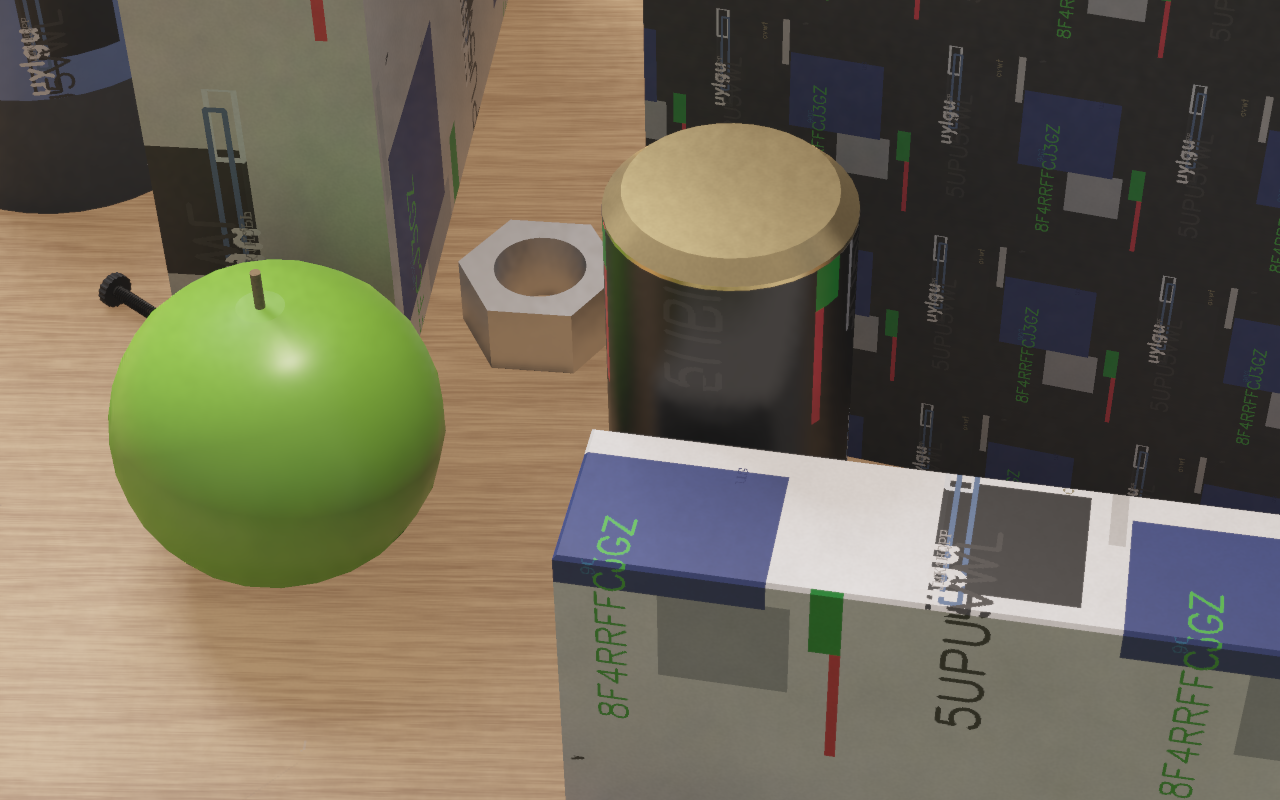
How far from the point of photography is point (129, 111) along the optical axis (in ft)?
2.366

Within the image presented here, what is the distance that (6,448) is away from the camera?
0.662 m

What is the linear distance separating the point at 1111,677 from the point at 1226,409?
0.131 meters

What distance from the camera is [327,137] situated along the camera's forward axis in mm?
619

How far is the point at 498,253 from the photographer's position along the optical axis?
2.250 ft

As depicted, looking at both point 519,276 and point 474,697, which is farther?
point 519,276

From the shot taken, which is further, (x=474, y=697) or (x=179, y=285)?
(x=179, y=285)

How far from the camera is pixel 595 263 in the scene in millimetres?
682

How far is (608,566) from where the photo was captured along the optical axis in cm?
50.3

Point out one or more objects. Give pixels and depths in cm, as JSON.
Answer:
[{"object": "nut", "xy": [527, 274], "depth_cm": 69.8}]

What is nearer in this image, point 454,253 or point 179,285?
point 179,285

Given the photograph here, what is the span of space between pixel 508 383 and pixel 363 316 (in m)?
0.090

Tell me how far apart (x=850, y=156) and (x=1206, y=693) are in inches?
6.33

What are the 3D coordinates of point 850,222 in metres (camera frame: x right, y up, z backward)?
(0.043, 0.036, -0.516)

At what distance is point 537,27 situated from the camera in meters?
0.801

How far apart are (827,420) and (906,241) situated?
77 mm

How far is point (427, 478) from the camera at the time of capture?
0.605 meters

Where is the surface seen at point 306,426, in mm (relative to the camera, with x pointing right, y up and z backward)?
(-75, -6, -576)
